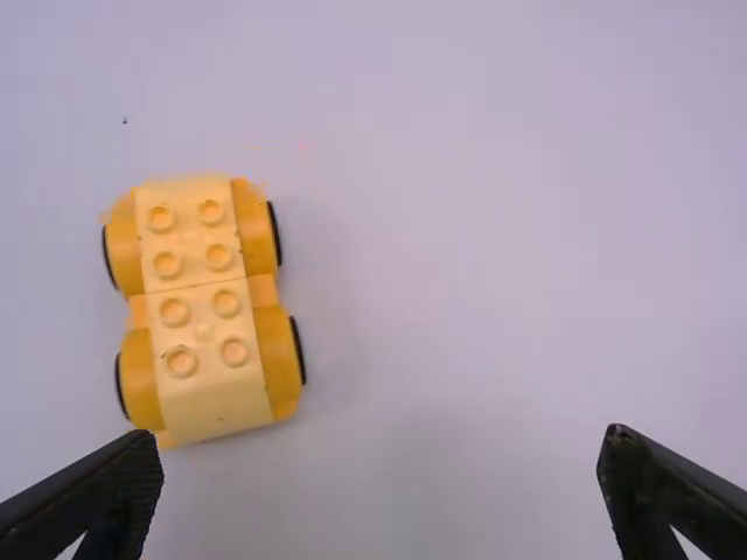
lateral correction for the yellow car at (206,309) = 5.4 cm left
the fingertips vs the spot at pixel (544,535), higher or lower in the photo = higher
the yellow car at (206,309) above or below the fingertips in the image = above
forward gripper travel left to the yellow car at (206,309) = 5.6 cm
